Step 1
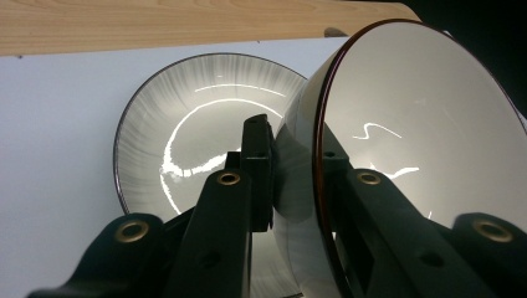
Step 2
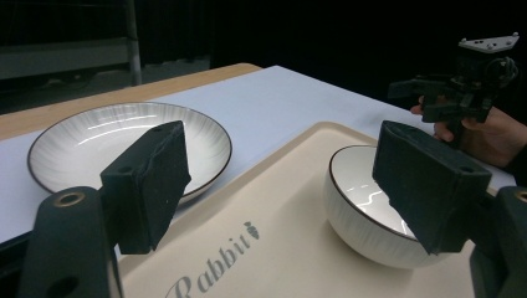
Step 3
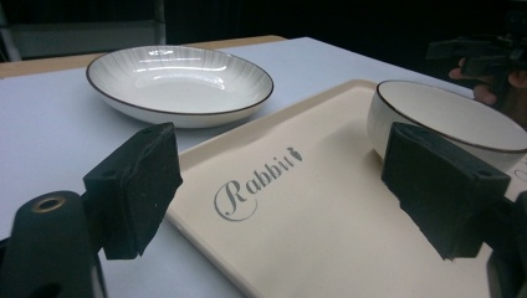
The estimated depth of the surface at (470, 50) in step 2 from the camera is 376 mm.
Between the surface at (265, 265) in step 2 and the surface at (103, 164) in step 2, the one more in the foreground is the surface at (265, 265) in step 2.
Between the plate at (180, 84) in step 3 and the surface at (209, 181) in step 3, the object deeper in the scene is the plate at (180, 84) in step 3.
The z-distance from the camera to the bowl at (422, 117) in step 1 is 119 mm.
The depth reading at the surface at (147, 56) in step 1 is 232 mm.
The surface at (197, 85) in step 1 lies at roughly 212 mm from the camera.
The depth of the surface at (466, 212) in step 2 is 75 mm.
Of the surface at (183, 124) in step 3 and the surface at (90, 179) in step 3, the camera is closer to the surface at (90, 179) in step 3.
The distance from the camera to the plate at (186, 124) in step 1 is 205 mm.
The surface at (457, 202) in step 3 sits 71 mm from the camera.
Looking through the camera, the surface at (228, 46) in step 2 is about 1332 mm away.
